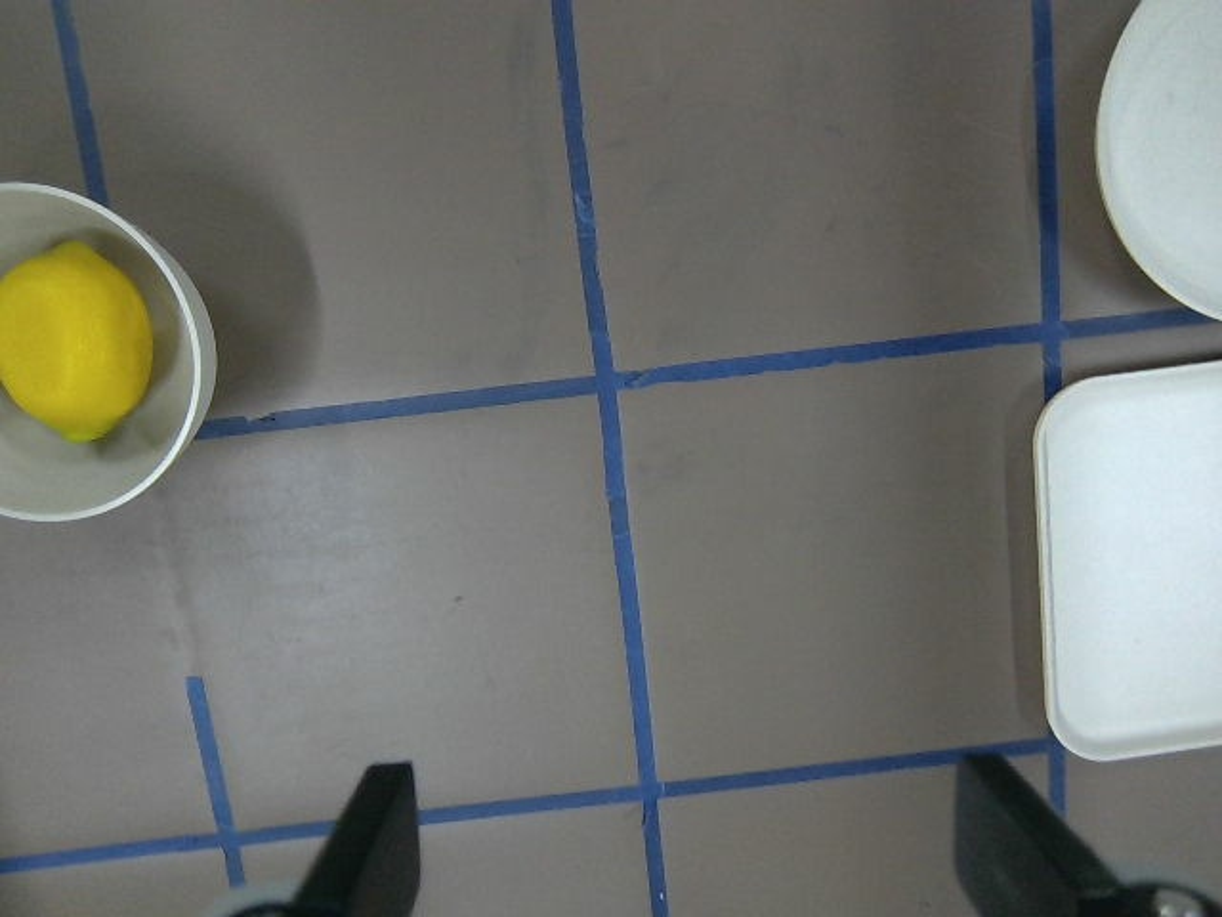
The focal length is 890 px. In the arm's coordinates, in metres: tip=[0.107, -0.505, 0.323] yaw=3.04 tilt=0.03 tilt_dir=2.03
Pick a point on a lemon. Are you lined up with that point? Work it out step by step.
Lemon: at (73, 316)
Going straight down, the gripper lands at: (627, 482)
Gap right in the image ≈ -0.252 m
Gap up in the image ≈ 0.093 m
Image right, in the arm's axes = (cos(yaw), sin(yaw)) = (cos(3.04), sin(3.04)) = (-0.995, 0.101)
Image up, in the arm's axes = (-sin(yaw), cos(yaw)) = (-0.101, -0.995)
Move = gap right · image right + gap up · image up = -0.252 · (-0.995, 0.101) + 0.093 · (-0.101, -0.995) = (0.241, -0.118) m
Goal = tip + move = (0.107, -0.505) + (0.241, -0.118) = (0.348, -0.623) m
Length of the move = √(0.241² + (-0.118)²) = 0.268 m
Lined up (within 0.02 m)? 0.268 ≥ 0.02, so no
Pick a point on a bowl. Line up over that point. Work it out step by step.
Bowl: at (58, 478)
Going straight down, the gripper lands at: (627, 482)
Gap right in the image ≈ -0.280 m
Gap up in the image ≈ 0.016 m
Image right, in the arm's axes = (cos(yaw), sin(yaw)) = (cos(3.04), sin(3.04)) = (-0.995, 0.101)
Image up, in the arm's axes = (-sin(yaw), cos(yaw)) = (-0.101, -0.995)
Move = gap right · image right + gap up · image up = -0.280 · (-0.995, 0.101) + 0.016 · (-0.101, -0.995) = (0.277, -0.044) m
Goal = tip + move = (0.107, -0.505) + (0.277, -0.044) = (0.384, -0.549) m
Length of the move = √(0.277² + (-0.044)²) = 0.280 m
Lined up before moving (within 0.02 m)? 0.280 ≥ 0.02, so no
